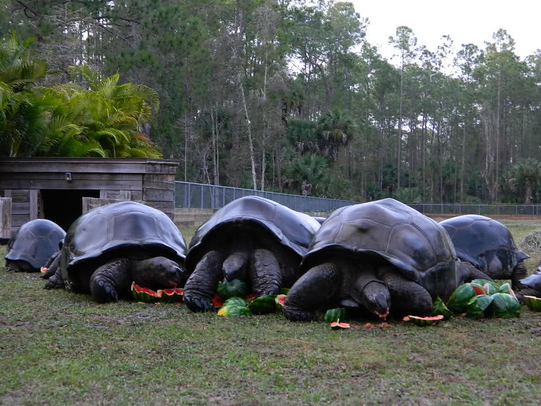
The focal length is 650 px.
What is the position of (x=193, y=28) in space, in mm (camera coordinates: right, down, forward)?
(-3948, -9014, 33425)

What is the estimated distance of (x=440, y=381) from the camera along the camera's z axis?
9.88 feet

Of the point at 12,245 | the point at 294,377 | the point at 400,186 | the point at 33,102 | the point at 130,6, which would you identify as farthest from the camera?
the point at 400,186

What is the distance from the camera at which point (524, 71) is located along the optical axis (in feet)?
228

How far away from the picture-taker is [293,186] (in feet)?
146

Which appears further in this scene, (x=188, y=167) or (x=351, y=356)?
(x=188, y=167)

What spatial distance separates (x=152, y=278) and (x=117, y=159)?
9507 mm

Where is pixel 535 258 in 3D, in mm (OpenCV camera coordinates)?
(4096, 862, 10056)

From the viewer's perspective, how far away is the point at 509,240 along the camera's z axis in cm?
665

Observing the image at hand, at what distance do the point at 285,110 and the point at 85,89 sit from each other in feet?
78.8

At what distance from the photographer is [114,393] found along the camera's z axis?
2.81 meters

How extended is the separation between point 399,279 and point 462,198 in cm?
6087

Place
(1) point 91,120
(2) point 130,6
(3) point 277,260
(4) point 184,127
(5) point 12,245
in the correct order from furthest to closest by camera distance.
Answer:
1. (4) point 184,127
2. (2) point 130,6
3. (1) point 91,120
4. (5) point 12,245
5. (3) point 277,260

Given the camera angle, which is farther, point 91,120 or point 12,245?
point 91,120

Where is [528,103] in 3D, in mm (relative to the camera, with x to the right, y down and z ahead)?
(28460, -11003, 71748)

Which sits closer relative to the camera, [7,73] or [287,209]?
[287,209]

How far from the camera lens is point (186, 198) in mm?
22412

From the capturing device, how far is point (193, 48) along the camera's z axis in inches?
1369

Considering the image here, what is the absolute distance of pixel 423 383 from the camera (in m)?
2.95

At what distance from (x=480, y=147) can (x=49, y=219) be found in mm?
61448

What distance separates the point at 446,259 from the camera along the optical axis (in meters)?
4.83

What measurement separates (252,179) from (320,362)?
4163 centimetres

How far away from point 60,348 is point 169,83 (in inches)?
1367
